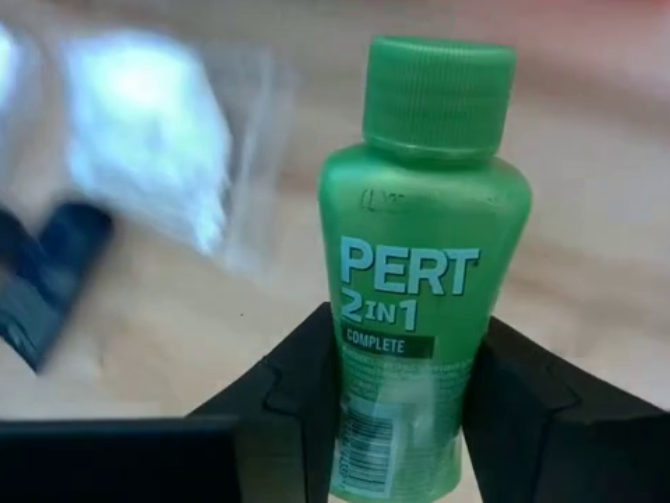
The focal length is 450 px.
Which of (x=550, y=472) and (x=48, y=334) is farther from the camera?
(x=48, y=334)

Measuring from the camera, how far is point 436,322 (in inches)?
2.78

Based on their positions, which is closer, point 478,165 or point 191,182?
point 478,165

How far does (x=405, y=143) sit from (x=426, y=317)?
0.027 meters

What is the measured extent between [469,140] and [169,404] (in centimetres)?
23.5

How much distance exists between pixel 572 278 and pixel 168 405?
213mm

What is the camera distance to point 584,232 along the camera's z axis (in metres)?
0.192

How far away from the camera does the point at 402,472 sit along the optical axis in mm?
83

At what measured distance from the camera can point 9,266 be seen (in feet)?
0.781

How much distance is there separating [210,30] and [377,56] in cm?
18.2

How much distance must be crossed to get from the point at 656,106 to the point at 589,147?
0.098 ft

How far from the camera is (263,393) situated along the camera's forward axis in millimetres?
65

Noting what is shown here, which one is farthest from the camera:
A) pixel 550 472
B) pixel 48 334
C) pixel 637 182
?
pixel 48 334

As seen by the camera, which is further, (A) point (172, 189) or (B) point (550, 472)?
(A) point (172, 189)

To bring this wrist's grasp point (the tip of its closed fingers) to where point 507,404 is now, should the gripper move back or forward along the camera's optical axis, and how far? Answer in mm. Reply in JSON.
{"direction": "back", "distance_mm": 38}

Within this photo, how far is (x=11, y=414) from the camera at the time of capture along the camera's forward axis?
271 millimetres

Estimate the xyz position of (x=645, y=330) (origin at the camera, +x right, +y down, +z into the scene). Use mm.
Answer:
(136, 34, 192)

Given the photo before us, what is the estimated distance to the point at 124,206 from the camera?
22.1 cm

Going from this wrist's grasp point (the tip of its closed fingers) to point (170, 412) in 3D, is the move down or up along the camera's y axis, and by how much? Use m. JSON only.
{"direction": "down", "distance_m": 0.068}

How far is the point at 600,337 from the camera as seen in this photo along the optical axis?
196 mm

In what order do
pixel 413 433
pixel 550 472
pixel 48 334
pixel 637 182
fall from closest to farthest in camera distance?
pixel 550 472 < pixel 413 433 < pixel 637 182 < pixel 48 334

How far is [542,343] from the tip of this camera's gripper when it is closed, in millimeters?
124

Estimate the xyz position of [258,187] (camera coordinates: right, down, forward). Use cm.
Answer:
(-3.6, -3.0, 21.9)

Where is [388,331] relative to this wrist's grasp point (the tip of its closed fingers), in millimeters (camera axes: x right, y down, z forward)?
(-7, -6, -37)

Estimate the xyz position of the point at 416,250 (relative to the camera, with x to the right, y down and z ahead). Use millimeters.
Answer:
(12, 0, 65)

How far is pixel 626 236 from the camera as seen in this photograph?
189 millimetres

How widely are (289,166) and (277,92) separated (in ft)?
0.113
